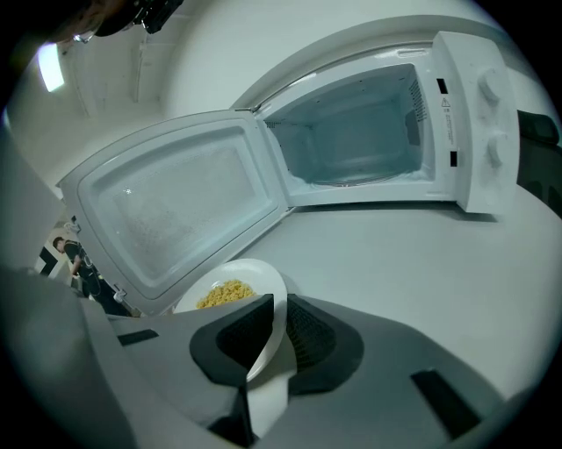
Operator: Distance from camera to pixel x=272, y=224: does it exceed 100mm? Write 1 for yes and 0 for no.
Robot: 1
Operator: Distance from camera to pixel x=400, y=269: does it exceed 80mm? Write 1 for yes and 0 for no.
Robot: 1
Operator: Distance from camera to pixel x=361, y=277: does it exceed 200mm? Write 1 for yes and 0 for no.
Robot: 0
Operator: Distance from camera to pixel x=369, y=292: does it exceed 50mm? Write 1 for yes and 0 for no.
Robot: 1
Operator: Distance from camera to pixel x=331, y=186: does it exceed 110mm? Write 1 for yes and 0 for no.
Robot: 1
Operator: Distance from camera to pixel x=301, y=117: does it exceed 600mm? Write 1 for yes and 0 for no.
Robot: 0
